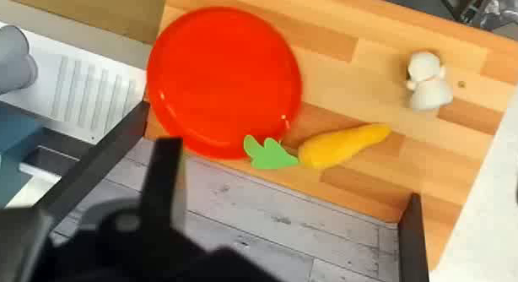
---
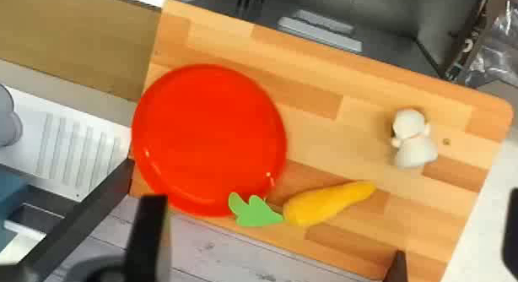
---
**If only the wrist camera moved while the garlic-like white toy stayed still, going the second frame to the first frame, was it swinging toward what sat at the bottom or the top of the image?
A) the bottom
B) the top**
A)

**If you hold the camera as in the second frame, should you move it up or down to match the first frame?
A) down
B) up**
A)

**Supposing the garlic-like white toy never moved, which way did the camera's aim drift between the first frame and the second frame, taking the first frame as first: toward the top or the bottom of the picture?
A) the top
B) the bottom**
A)

